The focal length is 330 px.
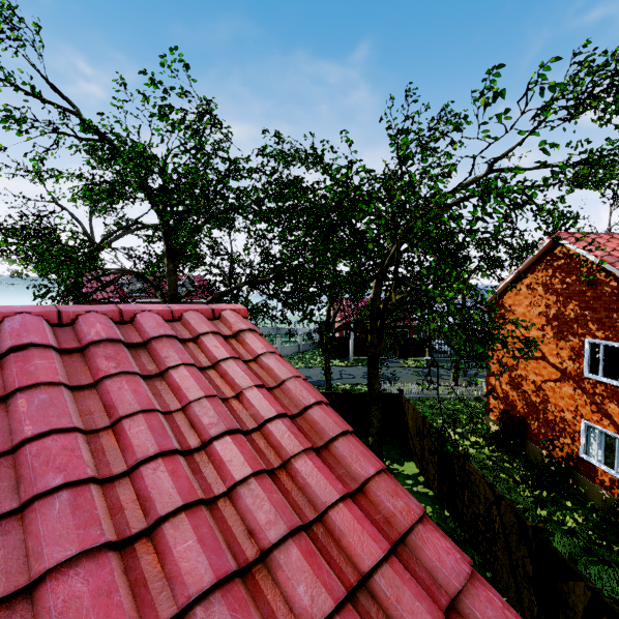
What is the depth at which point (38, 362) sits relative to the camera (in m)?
2.74

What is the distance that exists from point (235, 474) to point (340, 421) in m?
1.33

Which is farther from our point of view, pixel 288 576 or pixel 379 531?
pixel 379 531

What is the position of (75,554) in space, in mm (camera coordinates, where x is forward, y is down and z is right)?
(1761, 1269, -1215)

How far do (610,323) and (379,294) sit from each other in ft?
25.5

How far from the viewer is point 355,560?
7.79 ft

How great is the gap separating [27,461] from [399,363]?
36.9 metres

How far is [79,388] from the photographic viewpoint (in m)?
2.80

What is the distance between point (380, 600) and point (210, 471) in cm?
146

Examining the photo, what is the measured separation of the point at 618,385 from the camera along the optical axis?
10.7 metres

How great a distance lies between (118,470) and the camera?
2297 millimetres

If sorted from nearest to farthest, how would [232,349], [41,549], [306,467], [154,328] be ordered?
[41,549], [306,467], [154,328], [232,349]

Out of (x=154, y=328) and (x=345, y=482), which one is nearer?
(x=345, y=482)

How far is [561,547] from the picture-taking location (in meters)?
9.47

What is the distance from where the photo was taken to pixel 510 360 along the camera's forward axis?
16.4m

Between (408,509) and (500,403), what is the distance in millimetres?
17326

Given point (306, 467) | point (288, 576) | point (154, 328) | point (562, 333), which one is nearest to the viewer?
point (288, 576)

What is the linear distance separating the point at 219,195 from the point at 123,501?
33.6 ft

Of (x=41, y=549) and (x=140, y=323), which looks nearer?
(x=41, y=549)

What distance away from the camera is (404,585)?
2.30 m

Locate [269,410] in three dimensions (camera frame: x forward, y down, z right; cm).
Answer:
(322, 98, -38)

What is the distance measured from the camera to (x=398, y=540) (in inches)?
106

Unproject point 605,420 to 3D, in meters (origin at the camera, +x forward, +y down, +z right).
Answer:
(11.20, 3.82, 10.14)
